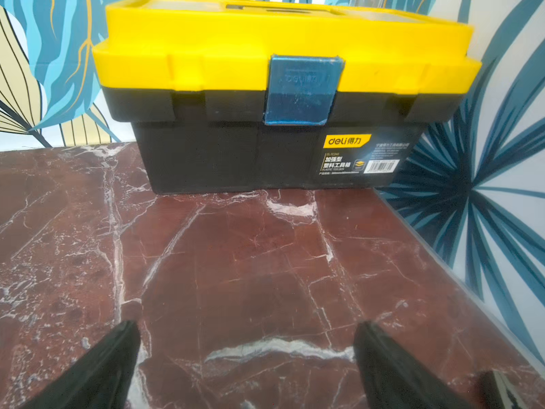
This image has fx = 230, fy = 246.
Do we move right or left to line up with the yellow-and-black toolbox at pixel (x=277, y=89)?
right
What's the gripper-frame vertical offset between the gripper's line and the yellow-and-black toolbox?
up: 7.9 cm
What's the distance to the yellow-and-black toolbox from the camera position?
20.8 cm
